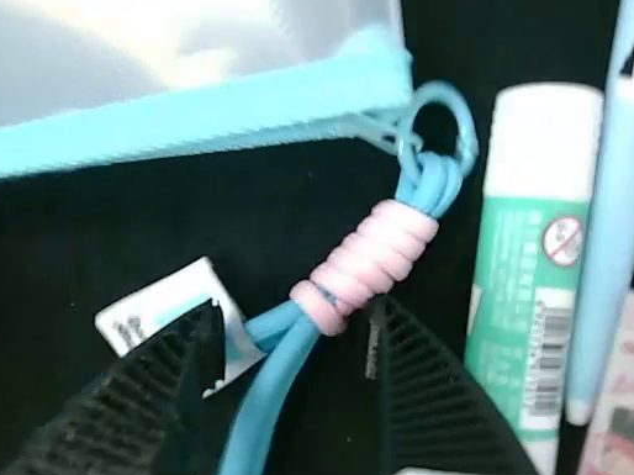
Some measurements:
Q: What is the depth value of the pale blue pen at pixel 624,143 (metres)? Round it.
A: 0.12 metres.
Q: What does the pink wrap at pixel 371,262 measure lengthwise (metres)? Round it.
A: 0.03 metres.
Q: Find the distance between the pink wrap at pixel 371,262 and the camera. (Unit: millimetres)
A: 129 millimetres.
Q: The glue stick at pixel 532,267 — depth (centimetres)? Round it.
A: 12 centimetres.
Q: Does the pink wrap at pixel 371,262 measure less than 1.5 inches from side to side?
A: Yes.
